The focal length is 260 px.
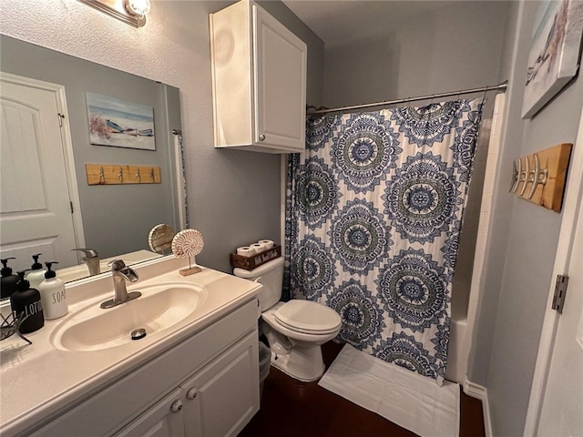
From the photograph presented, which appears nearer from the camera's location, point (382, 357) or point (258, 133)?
point (258, 133)

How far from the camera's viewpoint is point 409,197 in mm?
1678

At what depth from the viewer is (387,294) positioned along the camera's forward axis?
1821mm

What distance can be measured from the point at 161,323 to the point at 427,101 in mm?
2233

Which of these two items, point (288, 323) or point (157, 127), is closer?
point (157, 127)

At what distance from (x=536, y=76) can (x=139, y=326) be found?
5.80 feet

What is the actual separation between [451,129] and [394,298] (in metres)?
1.11

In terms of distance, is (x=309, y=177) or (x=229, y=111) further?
(x=309, y=177)

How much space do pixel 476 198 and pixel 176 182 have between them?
1927mm

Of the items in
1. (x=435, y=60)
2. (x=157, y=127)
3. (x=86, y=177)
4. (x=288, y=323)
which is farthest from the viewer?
(x=435, y=60)

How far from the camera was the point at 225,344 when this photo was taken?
1050 millimetres

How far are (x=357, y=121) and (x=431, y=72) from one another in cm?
77

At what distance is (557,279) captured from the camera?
2.09ft

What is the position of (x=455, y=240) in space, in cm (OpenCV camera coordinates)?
(97, 13, 157)

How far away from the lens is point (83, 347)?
88 centimetres

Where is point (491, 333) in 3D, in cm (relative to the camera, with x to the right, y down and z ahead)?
(111, 64, 147)

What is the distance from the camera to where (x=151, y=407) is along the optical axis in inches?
31.9

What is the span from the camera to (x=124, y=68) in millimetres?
1111

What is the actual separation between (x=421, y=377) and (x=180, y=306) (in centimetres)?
161

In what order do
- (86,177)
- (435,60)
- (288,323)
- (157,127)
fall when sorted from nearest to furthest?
(86,177) → (157,127) → (288,323) → (435,60)

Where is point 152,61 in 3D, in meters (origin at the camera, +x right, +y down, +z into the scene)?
(-0.63, -0.71, 1.20)

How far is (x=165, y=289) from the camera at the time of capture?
116cm

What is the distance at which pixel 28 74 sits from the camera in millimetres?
875
